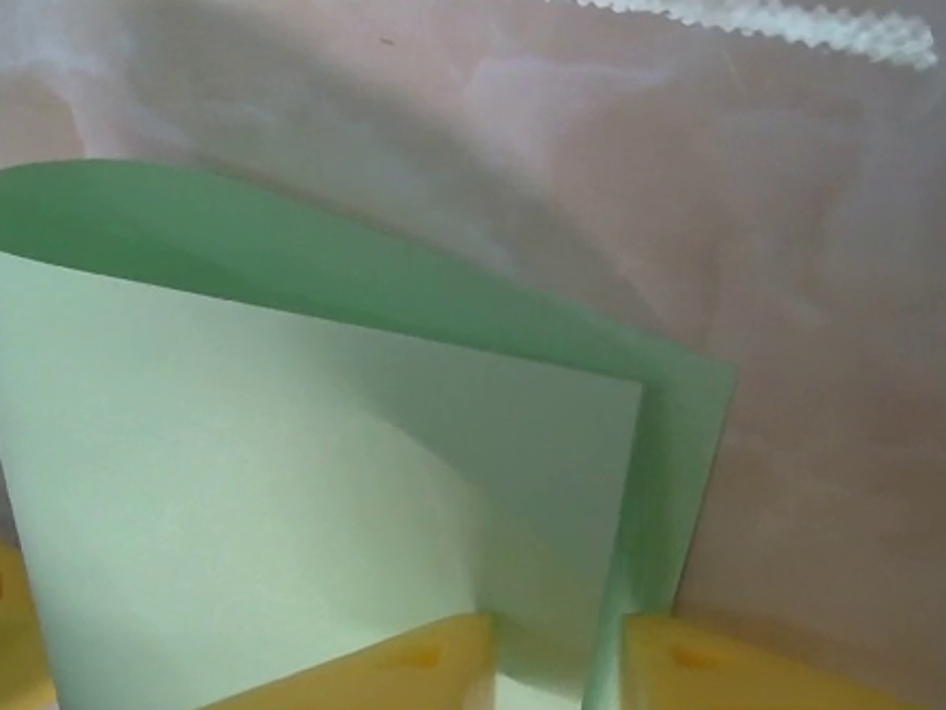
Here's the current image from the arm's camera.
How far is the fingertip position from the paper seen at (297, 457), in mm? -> Something like 37 mm.
